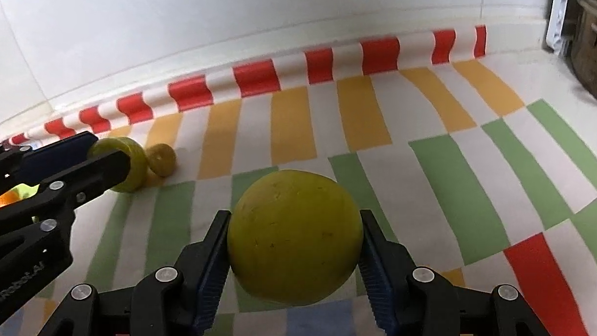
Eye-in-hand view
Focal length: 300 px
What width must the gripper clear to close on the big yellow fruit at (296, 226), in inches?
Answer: 1.8 in
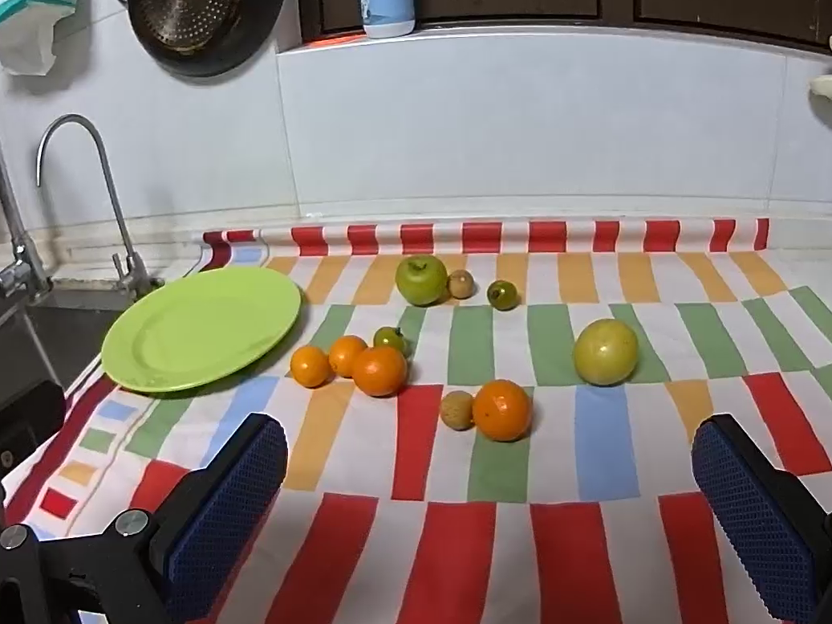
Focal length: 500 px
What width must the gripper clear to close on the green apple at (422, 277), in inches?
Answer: 1.9 in
